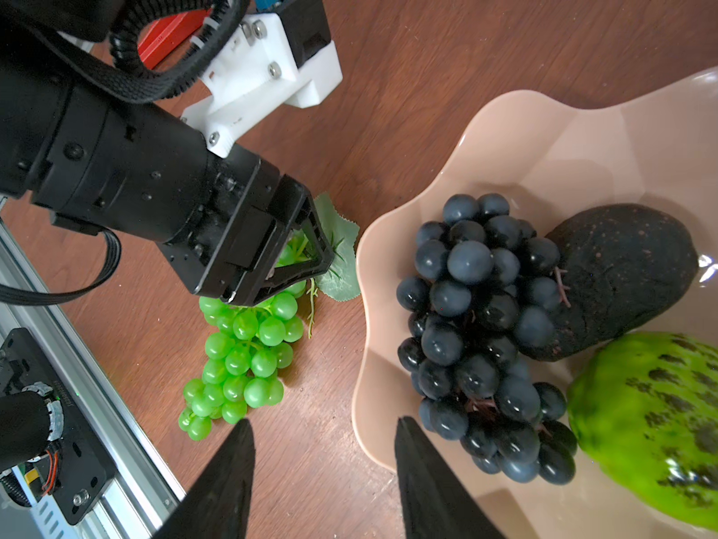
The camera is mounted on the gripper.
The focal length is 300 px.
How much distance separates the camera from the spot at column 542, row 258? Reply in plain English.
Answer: The distance from the camera to the spot at column 542, row 258 is 0.153 meters.
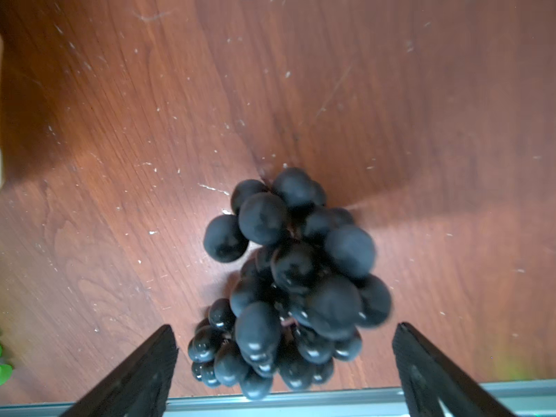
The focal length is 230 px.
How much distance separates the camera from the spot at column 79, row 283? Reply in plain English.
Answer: The distance from the camera to the spot at column 79, row 283 is 0.194 meters.
